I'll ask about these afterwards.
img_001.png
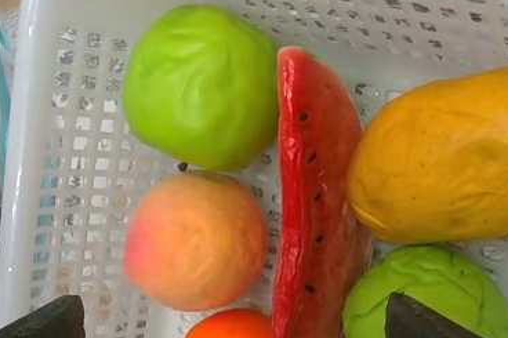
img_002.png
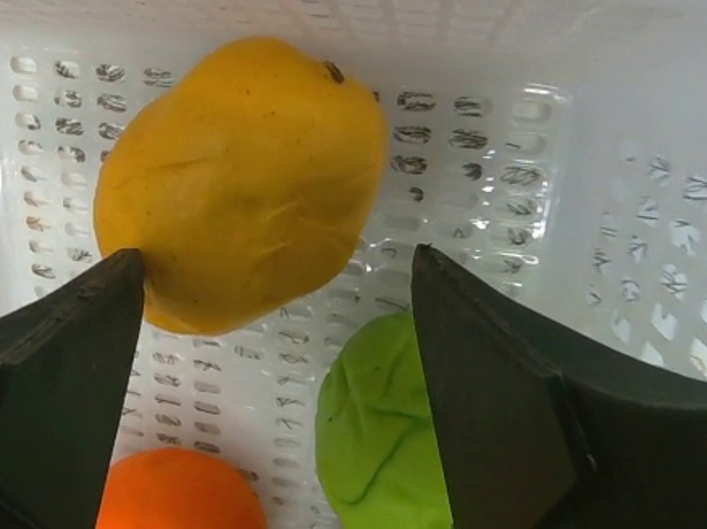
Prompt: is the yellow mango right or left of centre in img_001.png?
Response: Right

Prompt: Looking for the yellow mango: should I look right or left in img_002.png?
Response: Left

